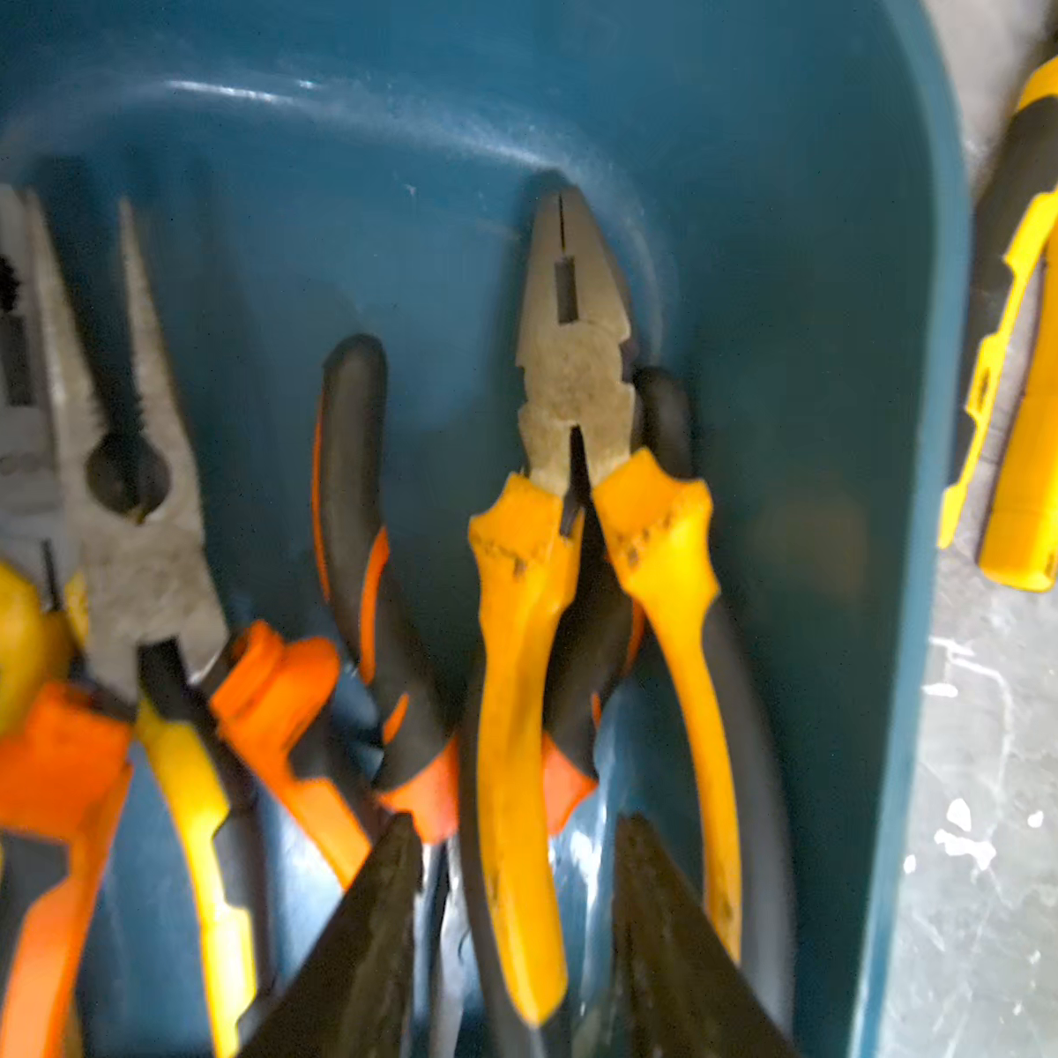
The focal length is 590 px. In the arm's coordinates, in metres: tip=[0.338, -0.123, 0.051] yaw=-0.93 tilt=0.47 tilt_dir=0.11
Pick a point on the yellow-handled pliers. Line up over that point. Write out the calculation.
Yellow-handled pliers: pixel (574, 365)
Going straight down, the gripper lands at: (504, 829)
Offset right in the picture ≈ 0.018 m
Offset up in the picture ≈ 0.075 m
Picture right, in the arm's axes = (cos(yaw), sin(yaw)) = (cos(-0.93), sin(-0.93)) = (0.598, -0.802)
Picture up, in the arm's axes = (-sin(yaw), cos(yaw)) = (0.802, 0.598)
Move = offset right * picture right + offset up * picture up = 0.018 * (0.598, -0.802) + 0.075 * (0.802, 0.598) = (0.071, 0.030) m
New position = tip + move = (0.338, -0.123) + (0.071, 0.030) = (0.409, -0.093) m
Distance to move = sqrt(0.071^2 + 0.030^2) = 0.077 m
Lined up before the move (within 0.02 m)? 0.077 >= 0.02, so no
